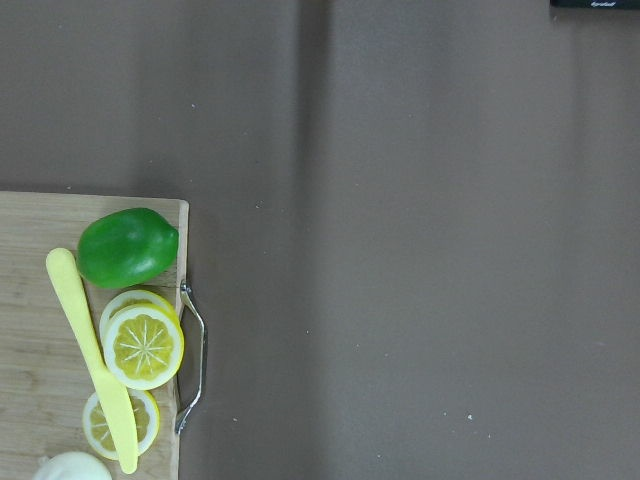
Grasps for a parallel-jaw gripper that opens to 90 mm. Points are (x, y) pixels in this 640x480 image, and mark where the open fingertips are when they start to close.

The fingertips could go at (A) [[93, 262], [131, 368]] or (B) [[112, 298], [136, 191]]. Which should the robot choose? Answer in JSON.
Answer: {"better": "B", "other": "finger_hits_object"}

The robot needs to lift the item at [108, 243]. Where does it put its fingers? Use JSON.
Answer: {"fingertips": [[124, 199], [151, 296]]}

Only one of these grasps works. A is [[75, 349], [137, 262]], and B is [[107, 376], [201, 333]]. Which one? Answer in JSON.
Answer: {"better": "B", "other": "slips"}

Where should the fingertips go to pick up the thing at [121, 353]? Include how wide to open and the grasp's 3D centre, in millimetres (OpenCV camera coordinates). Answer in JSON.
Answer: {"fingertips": [[101, 361], [187, 308]], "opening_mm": 77, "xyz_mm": [-129, 71, 337]}

